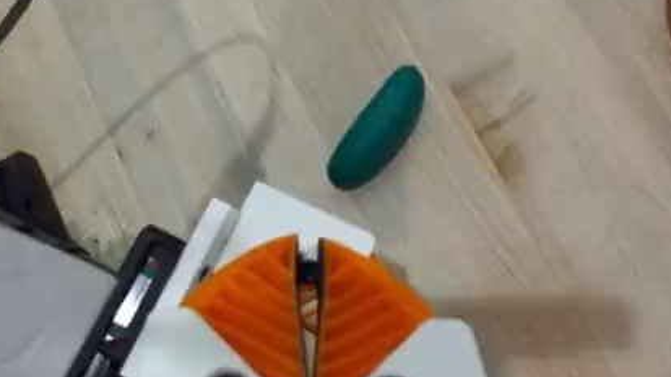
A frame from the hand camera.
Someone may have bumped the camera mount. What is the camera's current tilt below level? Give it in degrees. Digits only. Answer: 78
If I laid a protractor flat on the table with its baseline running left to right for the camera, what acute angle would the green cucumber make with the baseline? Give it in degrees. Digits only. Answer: 52
